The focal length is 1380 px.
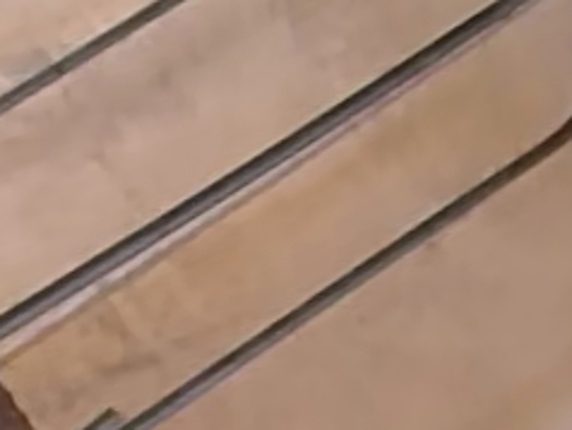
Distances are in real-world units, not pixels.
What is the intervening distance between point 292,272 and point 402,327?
56 millimetres

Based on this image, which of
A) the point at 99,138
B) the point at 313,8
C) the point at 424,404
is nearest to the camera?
the point at 424,404

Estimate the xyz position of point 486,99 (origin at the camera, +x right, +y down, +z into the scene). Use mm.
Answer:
(93, -53, 642)

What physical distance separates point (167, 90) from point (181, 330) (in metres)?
0.123

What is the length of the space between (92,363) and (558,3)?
0.280 m

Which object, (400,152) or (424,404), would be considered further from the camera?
(400,152)

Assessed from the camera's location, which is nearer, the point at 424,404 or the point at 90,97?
the point at 424,404

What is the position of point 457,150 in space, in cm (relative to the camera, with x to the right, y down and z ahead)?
(7.7, -2.9, 62.6)

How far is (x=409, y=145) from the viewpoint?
627 mm

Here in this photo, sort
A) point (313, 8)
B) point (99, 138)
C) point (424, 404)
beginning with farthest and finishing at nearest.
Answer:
point (313, 8) > point (99, 138) > point (424, 404)

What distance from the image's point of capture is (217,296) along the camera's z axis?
576 millimetres

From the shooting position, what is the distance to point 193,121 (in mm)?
631

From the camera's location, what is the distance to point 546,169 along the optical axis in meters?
0.611

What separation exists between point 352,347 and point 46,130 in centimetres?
16.7

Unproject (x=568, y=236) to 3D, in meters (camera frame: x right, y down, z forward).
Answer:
(0.120, 0.009, 0.591)

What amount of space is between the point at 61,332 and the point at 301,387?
0.099 m

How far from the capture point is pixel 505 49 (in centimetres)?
65.1

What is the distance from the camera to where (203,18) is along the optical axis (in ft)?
2.105

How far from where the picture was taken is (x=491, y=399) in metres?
0.547

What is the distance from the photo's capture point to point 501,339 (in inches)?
22.14

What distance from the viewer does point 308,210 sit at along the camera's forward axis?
60.9 centimetres

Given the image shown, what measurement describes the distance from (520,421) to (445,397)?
0.100ft
